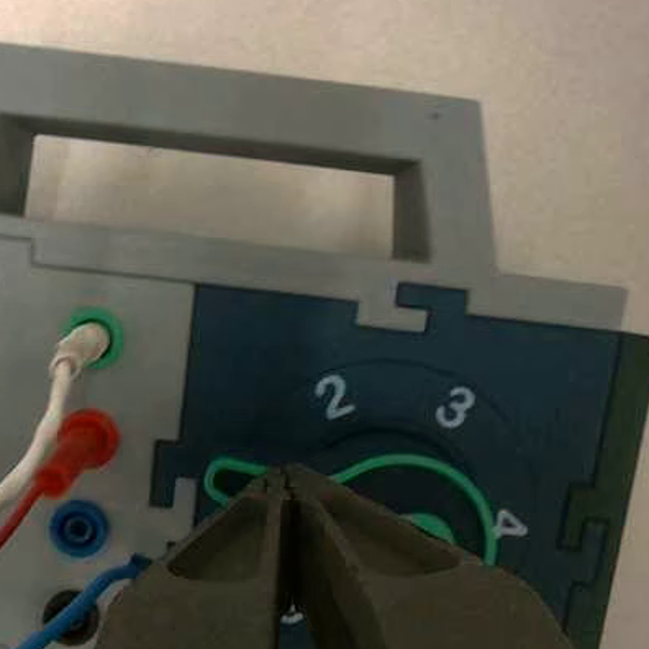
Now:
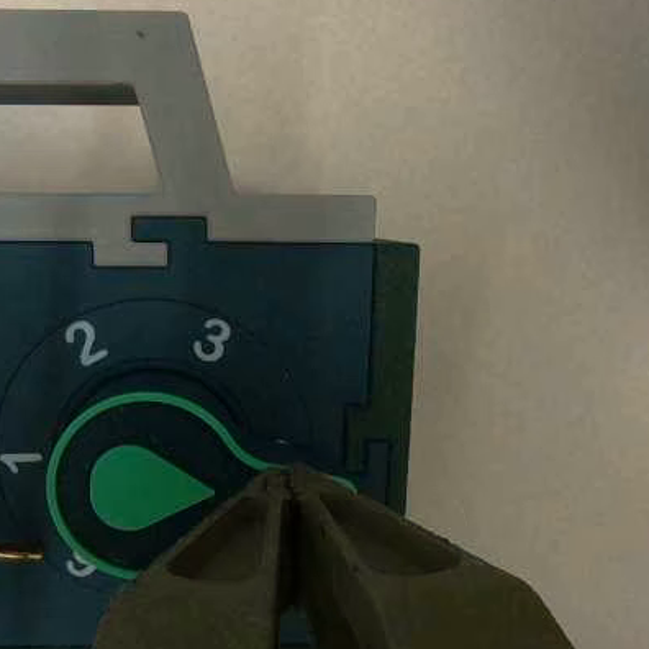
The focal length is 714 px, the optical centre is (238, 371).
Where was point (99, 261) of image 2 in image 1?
[360, 321]
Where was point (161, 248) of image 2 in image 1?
[421, 315]
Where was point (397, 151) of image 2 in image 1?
[572, 238]
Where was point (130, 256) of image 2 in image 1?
[391, 319]
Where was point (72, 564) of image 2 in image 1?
hidden
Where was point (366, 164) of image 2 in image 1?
[541, 247]
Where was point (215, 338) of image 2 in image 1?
[458, 406]
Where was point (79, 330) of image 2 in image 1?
[330, 384]
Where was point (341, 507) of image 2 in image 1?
on the gripper
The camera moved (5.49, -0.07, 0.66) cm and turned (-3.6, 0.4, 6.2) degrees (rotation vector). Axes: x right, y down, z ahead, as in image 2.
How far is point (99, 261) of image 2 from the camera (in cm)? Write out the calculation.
Same point in image 1: (360, 321)
Lens distortion: small
Corrected for the turn = (360, 321) rotated by (3.6, -0.4, -6.2) degrees = (347, 263)
Parallax in x = 347 - 99 = 248 px
Pixels from centre = 347 - 238 = 109 px
Depth = (focal length * move right - pixels from centre * move ahead) / parallax = (714 * 5.49 - 109 * 0.66) / 248 = (3919.86 - 71.94) / 248 = 3847.92 / 248 = 15.5 cm
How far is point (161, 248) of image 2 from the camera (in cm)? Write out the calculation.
Same point in image 1: (421, 315)
Lens distortion: small
Corrected for the turn = (421, 315) rotated by (3.6, -0.4, -6.2) degrees = (408, 250)
Parallax in x = 408 - 161 = 247 px
Pixels from centre = 408 - 238 = 170 px
Depth = (focal length * move right - pixels from centre * move ahead) / parallax = (714 * 5.49 - 170 * 0.66) / 247 = (3919.86 - 112.2) / 247 = 3807.66 / 247 = 15.4 cm
